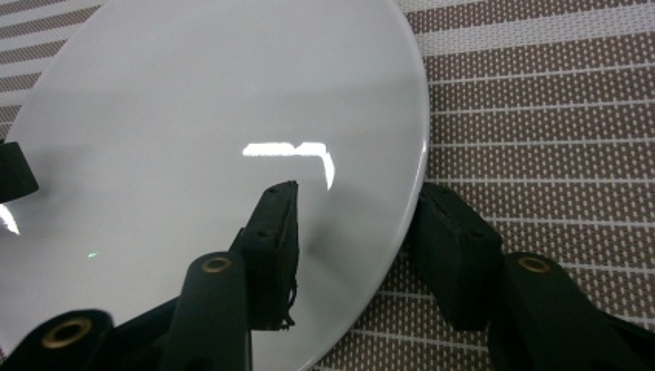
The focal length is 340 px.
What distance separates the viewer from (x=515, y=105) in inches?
4.44

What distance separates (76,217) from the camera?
0.16m

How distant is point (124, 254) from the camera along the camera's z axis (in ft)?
0.46

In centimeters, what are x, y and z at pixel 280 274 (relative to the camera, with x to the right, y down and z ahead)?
(-1.0, 1.9, 7.2)

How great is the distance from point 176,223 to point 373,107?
0.09m

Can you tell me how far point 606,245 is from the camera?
94 mm

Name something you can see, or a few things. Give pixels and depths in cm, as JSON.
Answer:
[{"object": "mat", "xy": [558, 139], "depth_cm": 10.6}]

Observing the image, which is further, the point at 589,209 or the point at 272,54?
the point at 272,54

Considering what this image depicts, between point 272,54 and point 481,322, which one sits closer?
point 481,322

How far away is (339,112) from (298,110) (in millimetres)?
19

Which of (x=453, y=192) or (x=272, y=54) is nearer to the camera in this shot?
(x=453, y=192)

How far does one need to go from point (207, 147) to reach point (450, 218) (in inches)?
4.08

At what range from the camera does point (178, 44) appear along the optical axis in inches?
6.58

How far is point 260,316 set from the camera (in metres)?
0.07

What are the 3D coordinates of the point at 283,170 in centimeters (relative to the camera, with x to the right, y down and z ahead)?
(-1.5, -0.5, 11.4)

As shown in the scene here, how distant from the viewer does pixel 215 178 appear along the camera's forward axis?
131 mm

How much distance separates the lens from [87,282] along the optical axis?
0.463ft

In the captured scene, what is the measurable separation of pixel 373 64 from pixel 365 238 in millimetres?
53
